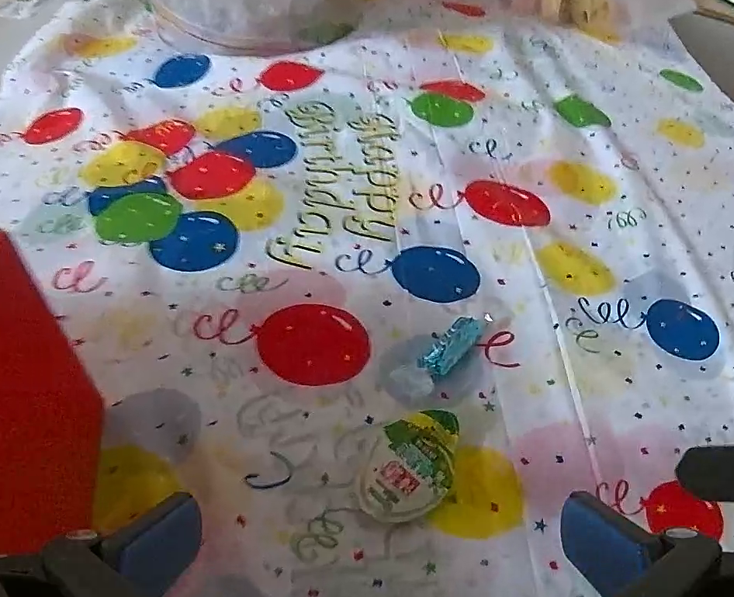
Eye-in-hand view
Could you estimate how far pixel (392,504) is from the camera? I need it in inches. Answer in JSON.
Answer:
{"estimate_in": 8.1}
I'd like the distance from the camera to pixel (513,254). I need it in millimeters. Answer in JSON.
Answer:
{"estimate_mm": 303}
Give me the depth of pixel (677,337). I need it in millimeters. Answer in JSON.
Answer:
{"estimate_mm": 277}
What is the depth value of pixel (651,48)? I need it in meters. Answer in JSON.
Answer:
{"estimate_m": 0.524}
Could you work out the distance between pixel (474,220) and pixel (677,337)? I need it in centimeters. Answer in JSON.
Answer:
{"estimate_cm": 12.8}
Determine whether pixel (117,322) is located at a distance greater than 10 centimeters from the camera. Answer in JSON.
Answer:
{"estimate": true}
